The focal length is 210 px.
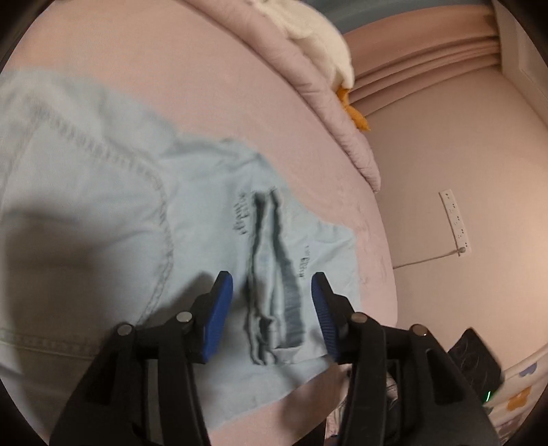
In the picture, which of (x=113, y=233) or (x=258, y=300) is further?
(x=258, y=300)

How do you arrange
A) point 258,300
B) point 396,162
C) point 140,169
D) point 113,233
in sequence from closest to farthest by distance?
point 113,233 → point 140,169 → point 258,300 → point 396,162

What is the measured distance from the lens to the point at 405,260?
3.390ft

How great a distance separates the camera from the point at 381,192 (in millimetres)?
1228

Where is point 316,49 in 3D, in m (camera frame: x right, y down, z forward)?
(0.140, -0.575, 0.509)

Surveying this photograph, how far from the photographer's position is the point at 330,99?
55.8 cm

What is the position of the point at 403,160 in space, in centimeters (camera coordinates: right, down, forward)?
(85.3, -42.2, 116.6)

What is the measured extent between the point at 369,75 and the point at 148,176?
5.281 feet

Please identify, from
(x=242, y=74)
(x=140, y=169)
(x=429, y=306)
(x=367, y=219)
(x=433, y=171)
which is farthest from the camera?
(x=433, y=171)

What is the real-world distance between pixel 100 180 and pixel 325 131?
61.1 centimetres

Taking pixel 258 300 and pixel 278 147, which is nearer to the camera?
pixel 258 300

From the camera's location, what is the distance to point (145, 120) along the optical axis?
121 mm

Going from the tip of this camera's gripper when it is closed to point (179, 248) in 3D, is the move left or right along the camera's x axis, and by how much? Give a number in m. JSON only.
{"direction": "left", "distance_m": 0.060}

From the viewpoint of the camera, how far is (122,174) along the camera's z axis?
0.10 metres

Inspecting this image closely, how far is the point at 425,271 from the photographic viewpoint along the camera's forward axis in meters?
0.93

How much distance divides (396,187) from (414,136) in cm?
42.0

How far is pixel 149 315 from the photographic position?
9.5cm

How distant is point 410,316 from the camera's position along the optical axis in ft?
3.01

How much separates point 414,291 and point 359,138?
86.2 cm

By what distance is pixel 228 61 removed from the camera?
28.2 cm

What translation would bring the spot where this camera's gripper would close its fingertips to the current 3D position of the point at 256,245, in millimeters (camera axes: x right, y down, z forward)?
(-14, -18, 40)

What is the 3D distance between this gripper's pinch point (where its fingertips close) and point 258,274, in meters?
0.03

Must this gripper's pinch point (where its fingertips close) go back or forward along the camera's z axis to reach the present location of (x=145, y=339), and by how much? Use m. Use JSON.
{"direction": "back", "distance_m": 0.068}

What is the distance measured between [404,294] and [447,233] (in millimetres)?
432

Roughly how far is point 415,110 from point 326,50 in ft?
3.67

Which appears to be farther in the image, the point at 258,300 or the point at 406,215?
the point at 406,215

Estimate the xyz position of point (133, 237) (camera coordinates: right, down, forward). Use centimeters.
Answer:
(-8.2, 0.8, 10.3)
